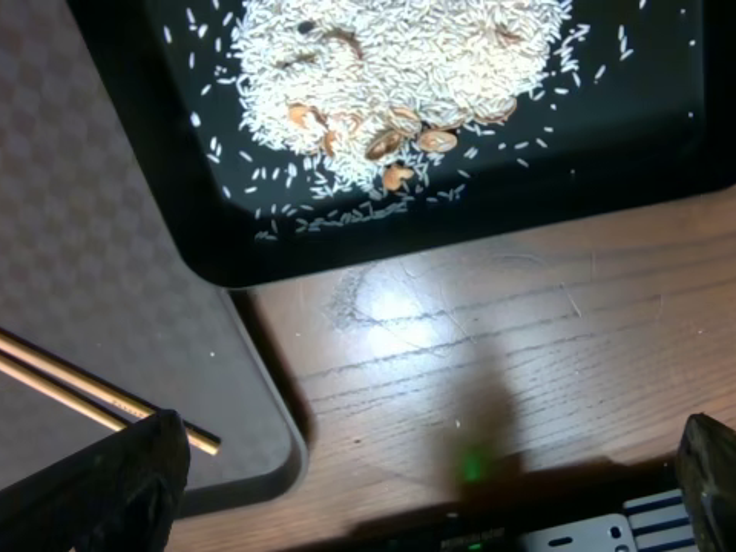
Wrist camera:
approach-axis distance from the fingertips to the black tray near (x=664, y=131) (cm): 18
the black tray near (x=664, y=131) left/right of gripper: right
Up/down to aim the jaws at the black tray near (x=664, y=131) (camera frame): up
